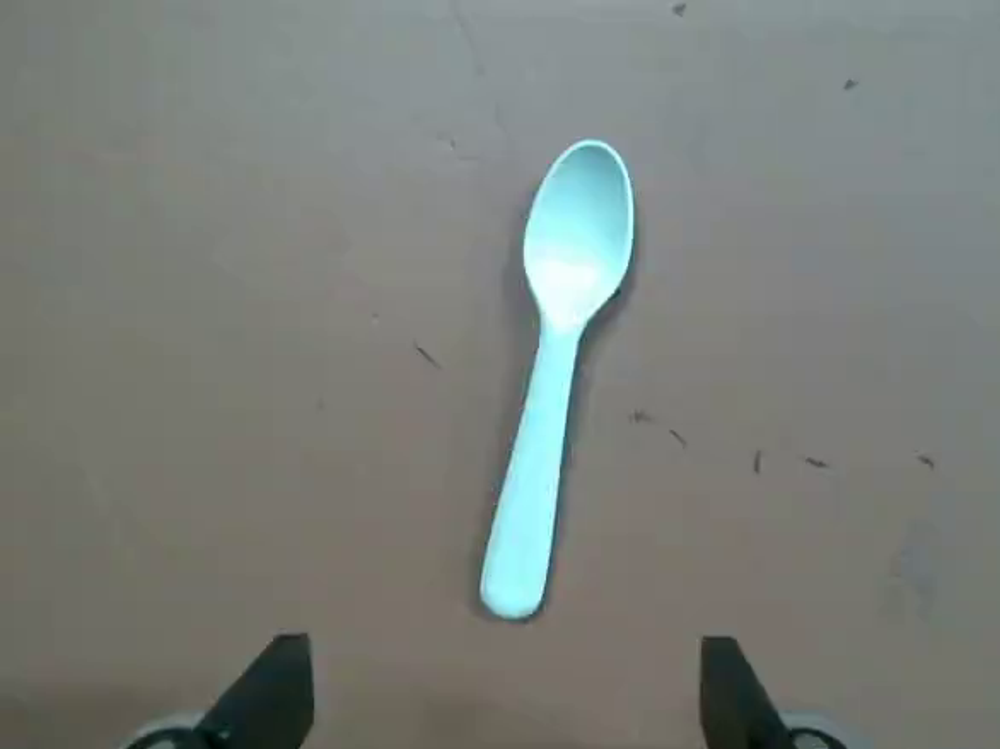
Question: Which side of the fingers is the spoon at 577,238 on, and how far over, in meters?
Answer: Should be 0.017 meters to the right.

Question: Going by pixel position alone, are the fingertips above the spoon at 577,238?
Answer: No.

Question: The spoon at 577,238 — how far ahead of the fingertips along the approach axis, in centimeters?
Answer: Roughly 6.3 centimeters.

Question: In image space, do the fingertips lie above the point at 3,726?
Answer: Yes.

